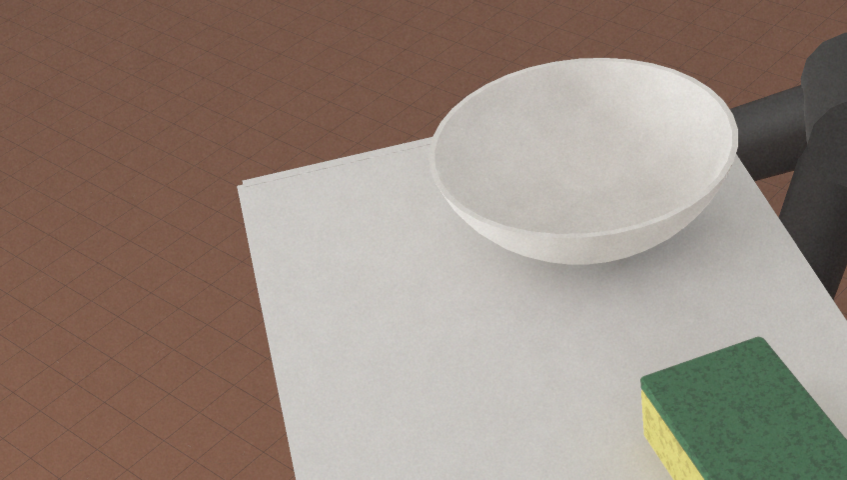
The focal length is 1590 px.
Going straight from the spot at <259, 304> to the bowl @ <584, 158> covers 0.98 m.
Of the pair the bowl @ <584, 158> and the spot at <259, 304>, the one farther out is the spot at <259, 304>.
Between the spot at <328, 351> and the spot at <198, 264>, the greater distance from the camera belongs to the spot at <198, 264>.
